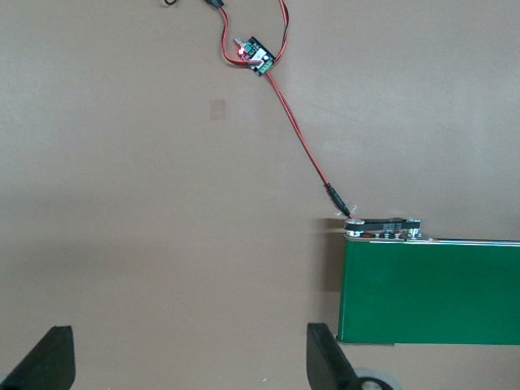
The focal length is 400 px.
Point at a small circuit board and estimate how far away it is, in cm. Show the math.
Location: (251, 51)
Edges: (237, 38), (269, 69)
Size in the image = sqrt((269 - 237)^2 + (69 - 38)^2) = 45 px
Actual size: about 6.4 cm
Distance = focal length * actual size / size in the image = 400 * 6.4 / 45 = 56.9 cm
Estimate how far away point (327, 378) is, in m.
0.122
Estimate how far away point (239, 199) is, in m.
0.606
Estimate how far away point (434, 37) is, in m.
0.587
